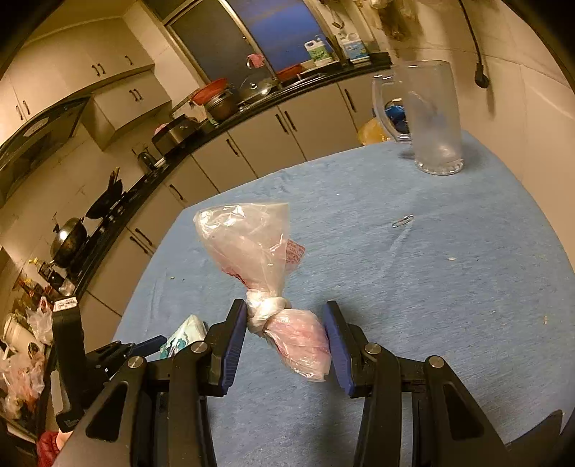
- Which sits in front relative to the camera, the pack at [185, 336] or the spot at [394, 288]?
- the spot at [394, 288]
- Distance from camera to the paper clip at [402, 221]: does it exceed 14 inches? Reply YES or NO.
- NO
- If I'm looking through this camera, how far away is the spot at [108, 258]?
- 31.5 inches
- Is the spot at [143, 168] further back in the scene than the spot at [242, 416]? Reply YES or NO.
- YES
